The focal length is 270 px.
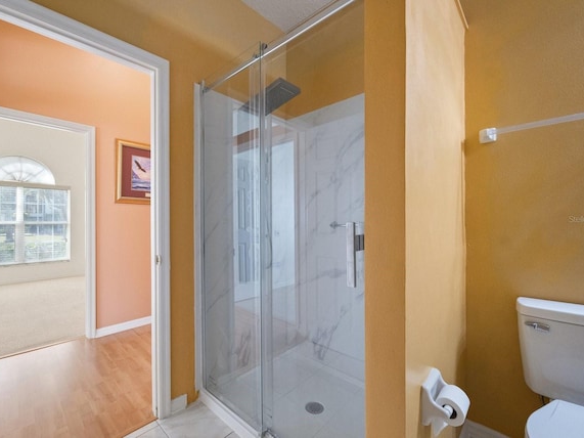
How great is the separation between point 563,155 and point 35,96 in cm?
366

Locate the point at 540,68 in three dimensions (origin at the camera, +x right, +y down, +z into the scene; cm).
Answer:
(115, -70, 129)

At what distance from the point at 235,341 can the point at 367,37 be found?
1.76m

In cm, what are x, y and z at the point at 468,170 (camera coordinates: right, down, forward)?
(95, -26, 149)

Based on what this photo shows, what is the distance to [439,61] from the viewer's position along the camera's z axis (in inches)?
42.6

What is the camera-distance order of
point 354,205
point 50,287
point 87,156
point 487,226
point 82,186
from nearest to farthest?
point 487,226
point 354,205
point 87,156
point 50,287
point 82,186

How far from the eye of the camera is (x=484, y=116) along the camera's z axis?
56.9 inches

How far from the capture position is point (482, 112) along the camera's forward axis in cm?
145

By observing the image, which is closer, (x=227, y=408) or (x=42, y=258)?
(x=227, y=408)

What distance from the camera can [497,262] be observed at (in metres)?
1.41

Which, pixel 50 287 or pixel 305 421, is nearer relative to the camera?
pixel 305 421

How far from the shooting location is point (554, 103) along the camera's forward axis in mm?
1258

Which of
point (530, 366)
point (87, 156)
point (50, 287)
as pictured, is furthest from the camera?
point (50, 287)

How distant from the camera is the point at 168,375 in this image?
153 cm

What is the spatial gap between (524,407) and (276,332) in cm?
136

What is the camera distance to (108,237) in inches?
104

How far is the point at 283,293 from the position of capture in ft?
6.68

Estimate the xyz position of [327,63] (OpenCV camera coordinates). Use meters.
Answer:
(0.25, -1.12, 1.94)

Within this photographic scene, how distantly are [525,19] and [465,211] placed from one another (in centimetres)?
95

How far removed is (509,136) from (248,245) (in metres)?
1.53

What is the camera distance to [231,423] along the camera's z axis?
148 centimetres

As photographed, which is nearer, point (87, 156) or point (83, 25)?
point (83, 25)

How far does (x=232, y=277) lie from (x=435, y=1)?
5.54 ft
